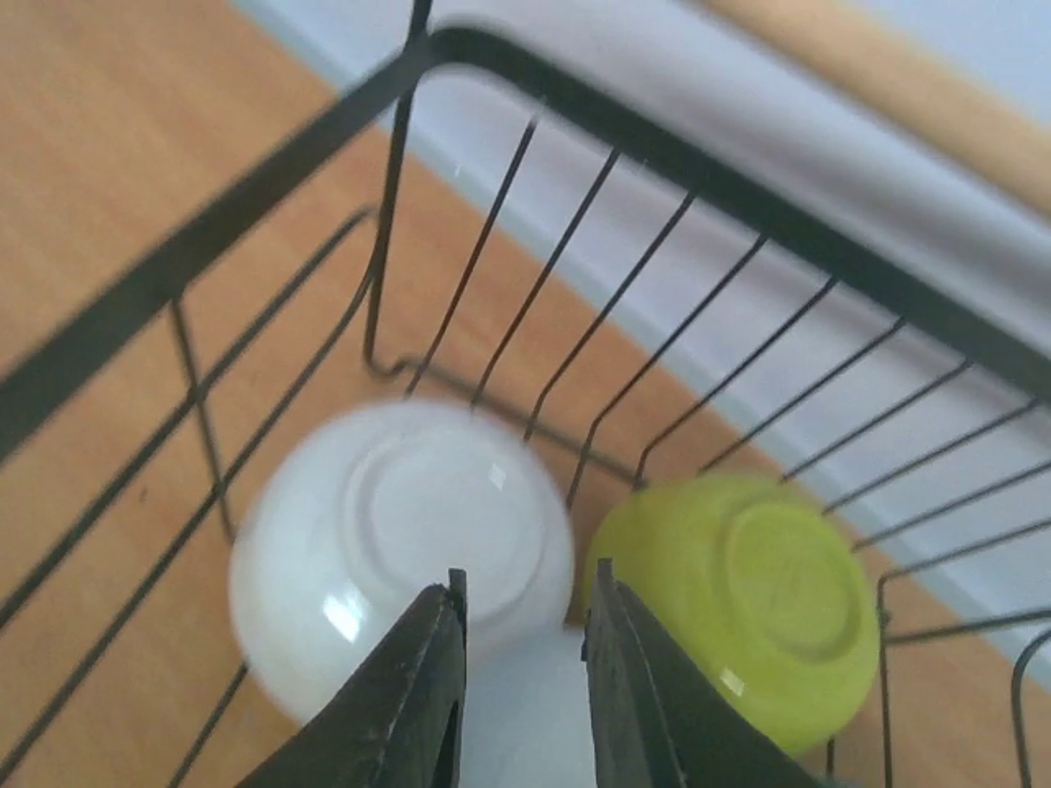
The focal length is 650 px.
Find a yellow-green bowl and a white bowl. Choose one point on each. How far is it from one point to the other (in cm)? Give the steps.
Yellow-green bowl: pixel (743, 570), depth ≈ 21.4 cm
White bowl: pixel (406, 491), depth ≈ 18.3 cm
Difference in the image plane ≈ 11.1 cm
Depth difference = 21.4 - 18.3 = 3.1 cm
Distance = sqrt(difference in the image plane^2 + depth difference^2) = sqrt(11.1^2 + 3.1^2) = 11.5 cm
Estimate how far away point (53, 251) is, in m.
0.264
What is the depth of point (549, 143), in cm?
33.4
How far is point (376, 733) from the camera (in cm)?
5.5
